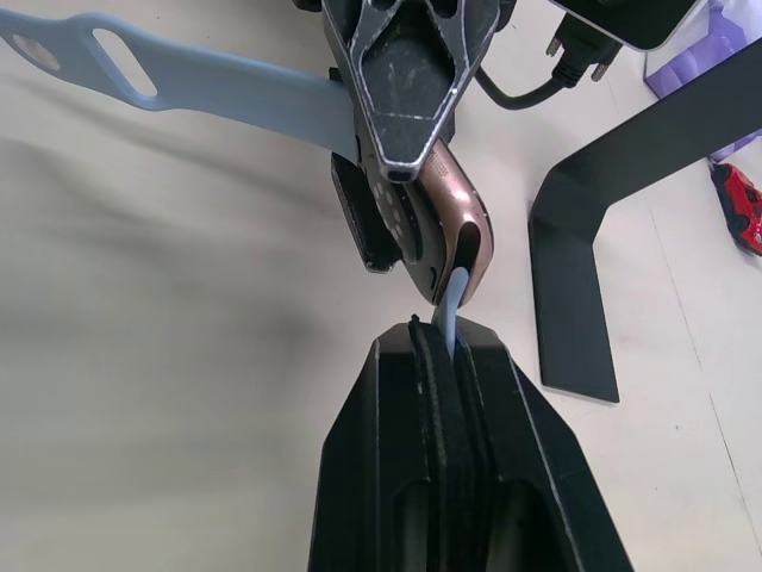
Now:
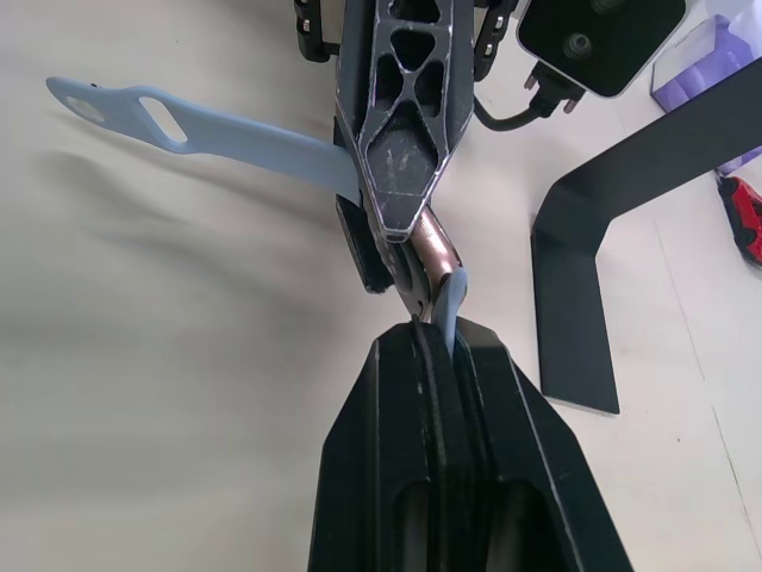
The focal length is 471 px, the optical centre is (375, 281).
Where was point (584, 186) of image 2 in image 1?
[582, 171]
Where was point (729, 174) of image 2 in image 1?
[721, 161]
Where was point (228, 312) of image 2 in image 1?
[213, 303]
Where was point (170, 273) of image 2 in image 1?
[151, 261]
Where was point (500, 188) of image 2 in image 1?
[496, 174]
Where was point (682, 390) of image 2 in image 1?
[680, 378]
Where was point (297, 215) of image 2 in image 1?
[286, 199]
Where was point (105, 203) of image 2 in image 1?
[78, 186]
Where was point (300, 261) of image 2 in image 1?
[290, 248]
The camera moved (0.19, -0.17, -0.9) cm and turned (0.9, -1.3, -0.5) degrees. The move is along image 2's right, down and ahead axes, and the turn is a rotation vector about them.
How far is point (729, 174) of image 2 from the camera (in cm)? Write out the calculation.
Match in image 1: (721, 161)
Lens distortion: too large to triangulate
Depth by eye ≈ 46.8 cm
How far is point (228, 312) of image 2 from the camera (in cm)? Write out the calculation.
Match in image 1: (213, 303)
Lens distortion: small
Without the rotation = (213, 303) rotated by (-0.9, 1.3, 0.5) degrees = (225, 309)
Parallax in x = 225 - 228 = -3 px, too small to triangulate
Depth by eye ≈ 15.4 cm
